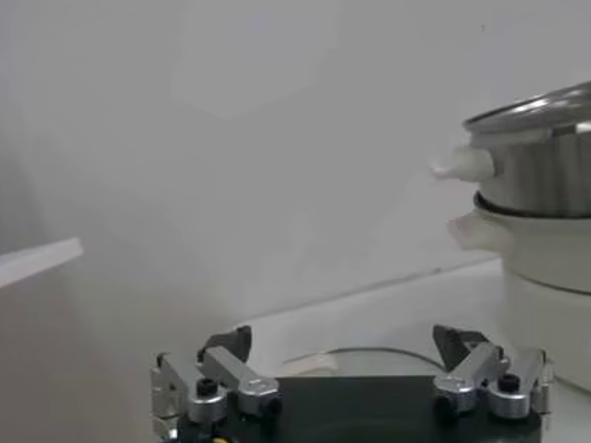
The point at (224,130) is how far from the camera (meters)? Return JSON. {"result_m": 0.68}
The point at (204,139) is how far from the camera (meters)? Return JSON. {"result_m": 0.69}
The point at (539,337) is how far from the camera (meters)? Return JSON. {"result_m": 0.36}
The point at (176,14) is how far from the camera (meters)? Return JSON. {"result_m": 0.65}
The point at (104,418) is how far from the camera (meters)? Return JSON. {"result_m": 0.80}
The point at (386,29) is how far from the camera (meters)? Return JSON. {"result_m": 0.63}
